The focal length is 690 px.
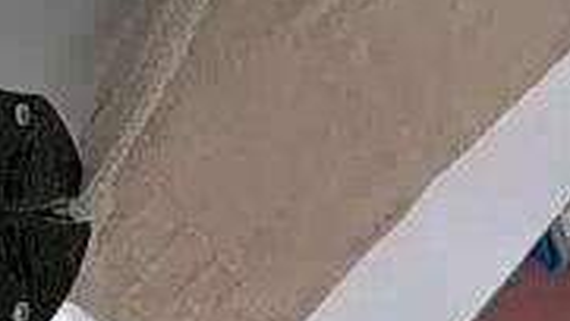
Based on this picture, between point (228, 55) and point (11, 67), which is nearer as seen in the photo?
point (11, 67)

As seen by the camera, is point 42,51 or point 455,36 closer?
point 42,51

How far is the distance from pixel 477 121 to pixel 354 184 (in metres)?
0.10

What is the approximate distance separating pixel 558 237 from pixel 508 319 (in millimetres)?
408

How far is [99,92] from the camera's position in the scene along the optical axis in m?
0.31

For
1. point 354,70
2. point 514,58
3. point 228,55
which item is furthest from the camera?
point 514,58

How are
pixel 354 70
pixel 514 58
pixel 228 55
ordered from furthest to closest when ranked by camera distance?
pixel 514 58, pixel 354 70, pixel 228 55

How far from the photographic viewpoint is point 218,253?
0.38 metres

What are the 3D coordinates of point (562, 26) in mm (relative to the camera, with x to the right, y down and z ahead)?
(188, -90, 459)

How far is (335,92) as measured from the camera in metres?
0.38

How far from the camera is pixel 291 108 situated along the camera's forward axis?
36.9 centimetres

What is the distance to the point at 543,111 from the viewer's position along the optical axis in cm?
52.8

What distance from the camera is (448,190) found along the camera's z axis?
0.49 meters

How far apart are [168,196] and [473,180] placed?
10.07 inches

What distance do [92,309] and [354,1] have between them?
0.688 ft

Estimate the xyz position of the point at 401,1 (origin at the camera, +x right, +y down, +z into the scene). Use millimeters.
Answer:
(65, -87, 381)

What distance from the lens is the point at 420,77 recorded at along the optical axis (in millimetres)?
411

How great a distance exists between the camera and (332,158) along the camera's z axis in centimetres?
39.8

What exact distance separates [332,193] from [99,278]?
0.468 feet

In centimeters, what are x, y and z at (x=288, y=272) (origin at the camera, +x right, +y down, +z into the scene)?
(0.2, 6.8, 41.2)

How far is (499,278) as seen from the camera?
1.914 ft

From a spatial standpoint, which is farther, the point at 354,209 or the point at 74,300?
the point at 354,209
